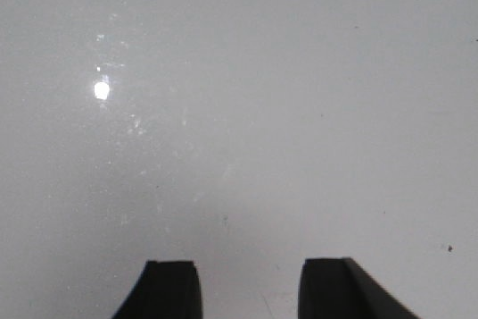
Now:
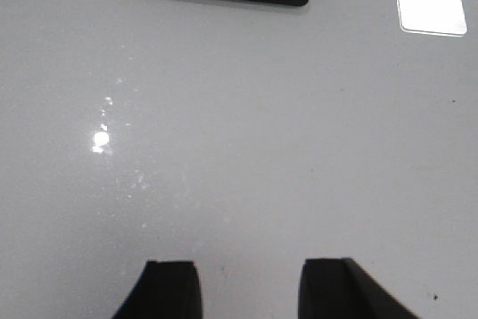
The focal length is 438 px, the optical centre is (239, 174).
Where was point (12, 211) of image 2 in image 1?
[5, 159]
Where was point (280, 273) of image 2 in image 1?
[286, 224]
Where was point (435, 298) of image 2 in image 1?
[450, 249]
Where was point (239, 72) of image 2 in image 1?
[244, 9]
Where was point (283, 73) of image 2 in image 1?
[291, 10]
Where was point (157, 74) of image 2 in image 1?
[155, 12]
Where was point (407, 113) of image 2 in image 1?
[427, 53]
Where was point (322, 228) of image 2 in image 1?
[331, 177]
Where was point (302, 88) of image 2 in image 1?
[313, 26]
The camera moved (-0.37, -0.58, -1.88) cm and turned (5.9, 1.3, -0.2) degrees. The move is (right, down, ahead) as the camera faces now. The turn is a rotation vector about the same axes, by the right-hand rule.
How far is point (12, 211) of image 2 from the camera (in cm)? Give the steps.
Match in image 1: (5, 159)
Lens distortion: small
Corrected for the turn = (5, 159) rotated by (-5.9, -1.3, 0.2) degrees = (-8, 203)
Shift in x = -8 − 12 = -20 px
Pixels from centre = -8 − 239 = -247 px
Depth = (focal length × move right − pixels from centre × move ahead) ÷ shift = (438 × (-0.37) − (-247) × (-1.88)) ÷ (-20) = (-162.06 − 464.36) ÷ (-20) = -626.42 ÷ (-20) = 31.3 cm
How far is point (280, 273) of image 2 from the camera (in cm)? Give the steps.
Match in image 1: (286, 224)
Lens distortion: small
Corrected for the turn = (286, 224) rotated by (-5.9, -1.3, 0.2) degrees = (276, 270)
Shift in x = 276 − 280 = -4 px, too small to triangulate
Depth by eye ≈ 30.9 cm
